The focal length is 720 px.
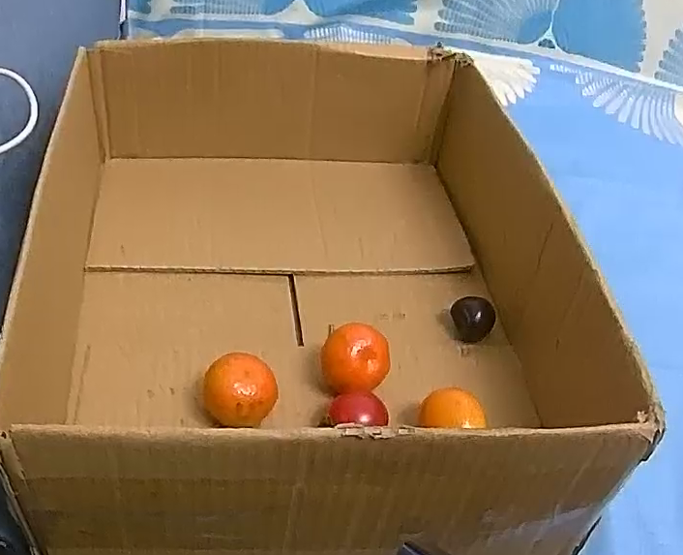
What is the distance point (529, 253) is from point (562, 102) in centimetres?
40.1

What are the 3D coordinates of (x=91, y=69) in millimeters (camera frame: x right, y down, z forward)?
(-174, -155, 486)

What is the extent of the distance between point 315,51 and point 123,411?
0.967ft

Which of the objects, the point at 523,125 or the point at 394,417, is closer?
the point at 394,417

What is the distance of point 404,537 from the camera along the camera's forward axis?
1.018ft

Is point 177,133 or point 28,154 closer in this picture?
point 28,154

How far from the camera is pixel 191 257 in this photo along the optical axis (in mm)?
474

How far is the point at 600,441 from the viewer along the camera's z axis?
0.28m

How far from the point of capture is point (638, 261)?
58.2cm

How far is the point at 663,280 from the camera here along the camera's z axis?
0.57m

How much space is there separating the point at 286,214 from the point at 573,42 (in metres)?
0.51

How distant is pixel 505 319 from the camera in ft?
1.51

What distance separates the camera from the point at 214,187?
53.3 cm

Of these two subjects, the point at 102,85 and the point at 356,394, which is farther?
the point at 102,85

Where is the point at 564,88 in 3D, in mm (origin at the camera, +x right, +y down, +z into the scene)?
(263, -217, 784)

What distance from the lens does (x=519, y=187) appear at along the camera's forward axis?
445 mm

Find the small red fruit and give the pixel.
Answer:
[357, 411]

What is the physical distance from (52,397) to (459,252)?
0.29 meters
